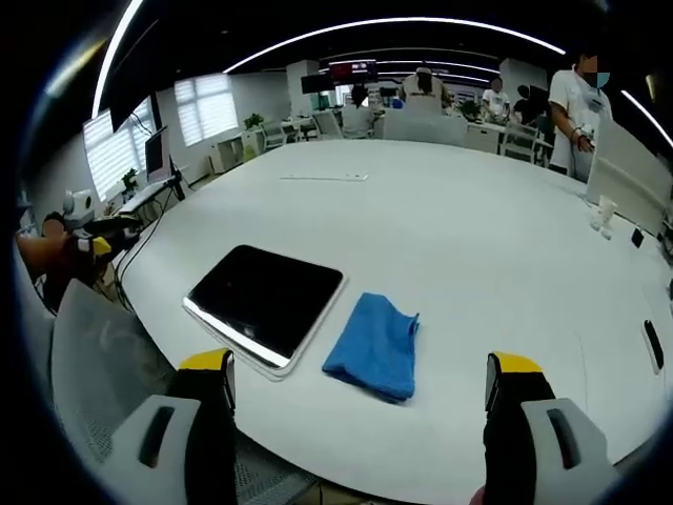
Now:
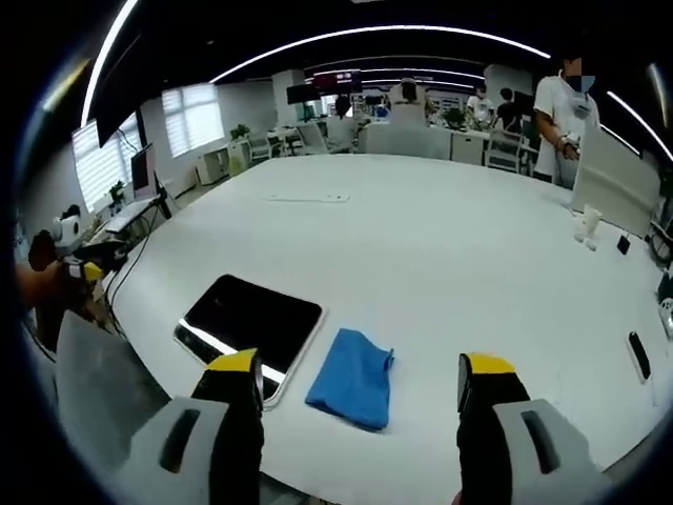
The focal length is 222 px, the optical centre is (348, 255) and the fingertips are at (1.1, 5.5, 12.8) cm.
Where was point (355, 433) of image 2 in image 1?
[376, 405]
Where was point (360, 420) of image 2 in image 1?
[383, 389]
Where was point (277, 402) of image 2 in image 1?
[291, 370]
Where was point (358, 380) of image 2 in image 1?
[381, 346]
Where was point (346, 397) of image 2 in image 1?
[368, 364]
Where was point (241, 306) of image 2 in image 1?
[257, 274]
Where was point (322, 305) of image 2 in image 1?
[343, 272]
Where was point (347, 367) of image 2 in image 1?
[370, 332]
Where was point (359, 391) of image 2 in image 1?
[382, 358]
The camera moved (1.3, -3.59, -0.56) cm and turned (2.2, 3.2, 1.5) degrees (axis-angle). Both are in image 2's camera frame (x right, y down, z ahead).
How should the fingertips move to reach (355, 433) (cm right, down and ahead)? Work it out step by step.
Same point in image 1: (376, 405)
Lens distortion: too large to triangulate
Depth: about 17.0 cm
Right of the camera: about 0.8 cm
Down from the camera: about 18.0 cm
From the fingertips = (right, down, depth) - fingertips = (0.8, 18.0, 17.0) - (1.1, 5.5, 12.8) = (-0.3, 12.5, 4.2) cm
Between the fingers? no
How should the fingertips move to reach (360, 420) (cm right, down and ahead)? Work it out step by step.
Same point in image 1: (383, 389)
Lens distortion: too large to triangulate
Depth: about 17.0 cm
Right of the camera: about 1.2 cm
Down from the camera: about 15.8 cm
From the fingertips = (right, down, depth) - fingertips = (1.2, 15.8, 17.0) - (1.1, 5.5, 12.8) = (0.1, 10.3, 4.2) cm
Between the fingers? no
